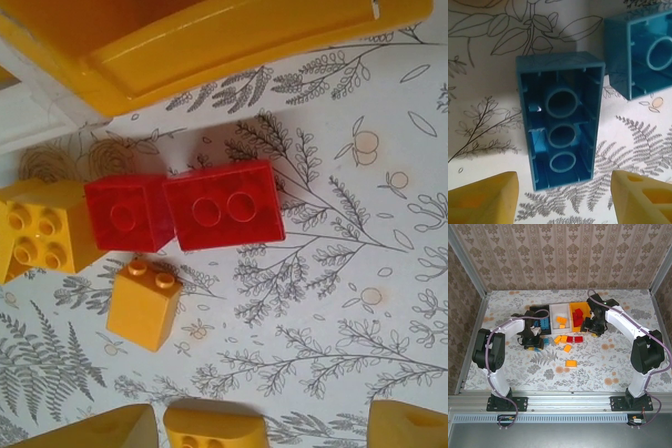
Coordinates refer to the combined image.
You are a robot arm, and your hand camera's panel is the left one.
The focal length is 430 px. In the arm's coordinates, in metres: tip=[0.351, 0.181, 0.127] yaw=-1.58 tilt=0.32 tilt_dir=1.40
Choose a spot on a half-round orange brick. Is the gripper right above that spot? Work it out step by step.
Half-round orange brick: at (214, 440)
Where the gripper would land: (338, 243)
Error right in the image: about -0.060 m
Error up in the image: about -0.119 m
Image right, in the arm's axes = (cos(yaw), sin(yaw)) = (cos(-1.58), sin(-1.58)) = (-0.009, -1.000)
Image up, in the arm's axes = (-sin(yaw), cos(yaw)) = (1.000, -0.009)
Move = error right * image right + error up * image up = -0.060 * (-0.009, -1.000) + (-0.119) * (1.000, -0.009) = (-0.118, 0.061) m
Target = tip + move = (0.351, 0.181) + (-0.118, 0.061) = (0.233, 0.242) m
Length of the move = sqrt((-0.118)^2 + 0.061^2) = 0.133 m
Lined up (within 0.02 m)? 0.133 >= 0.02, so no
